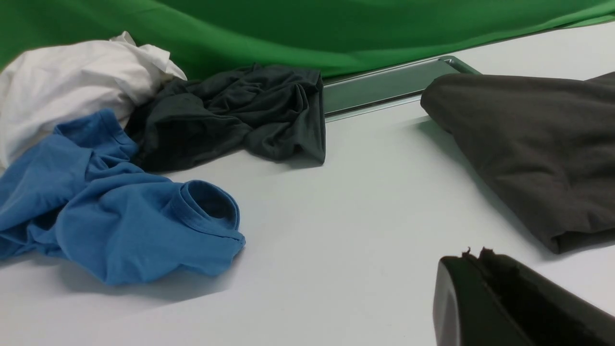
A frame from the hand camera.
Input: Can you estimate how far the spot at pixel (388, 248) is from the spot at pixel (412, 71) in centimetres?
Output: Approximately 35.8 centimeters
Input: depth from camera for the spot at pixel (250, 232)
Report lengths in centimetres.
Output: Approximately 39.2 centimeters
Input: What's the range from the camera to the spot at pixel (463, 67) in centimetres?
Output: Approximately 61.2 centimeters
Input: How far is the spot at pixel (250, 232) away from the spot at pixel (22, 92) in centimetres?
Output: Approximately 29.2 centimeters
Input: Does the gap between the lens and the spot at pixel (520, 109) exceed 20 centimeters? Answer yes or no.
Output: Yes
